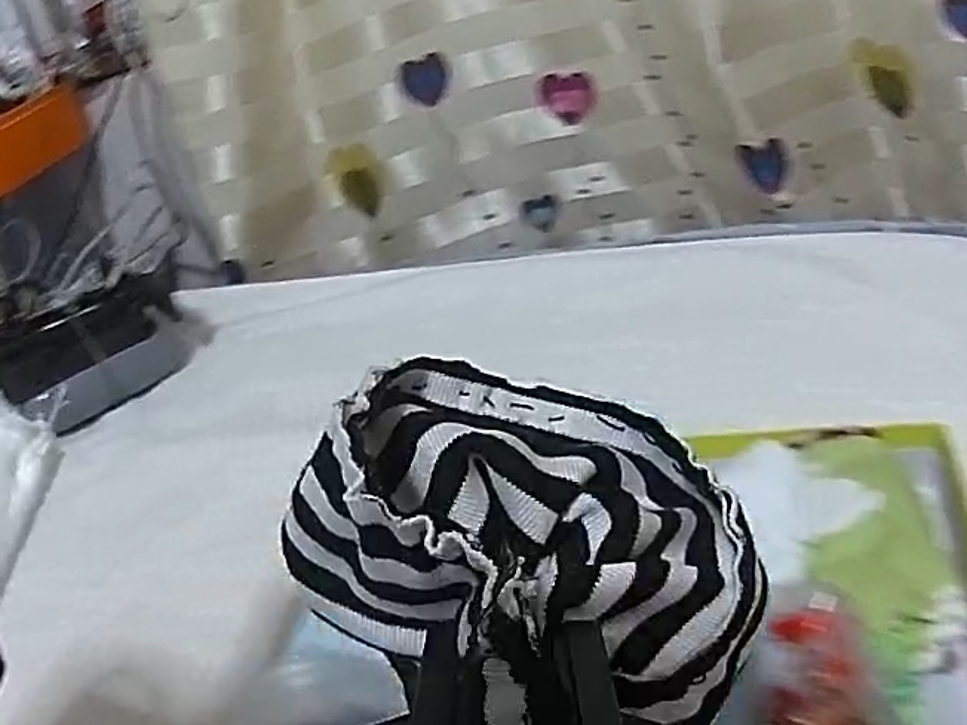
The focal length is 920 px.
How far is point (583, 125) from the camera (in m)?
0.775
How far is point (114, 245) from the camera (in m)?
0.991
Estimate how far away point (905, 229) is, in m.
0.569
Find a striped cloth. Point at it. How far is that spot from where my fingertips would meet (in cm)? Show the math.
Where the fingertips would meet: pixel (508, 672), depth ≈ 12.9 cm
Striped cloth: pixel (518, 541), depth ≈ 12.1 cm
Forward = object depth − fingertip depth = 12.1 − 12.9 = -0.8 cm
Right of the fingertips ≈ 0.1 cm
Down from the fingertips ≈ -2.0 cm
Straight-line distance = √(forward² + right² + down²) = √((-0.8)² + 0.1² + (-2.0)²) = 2.2 cm
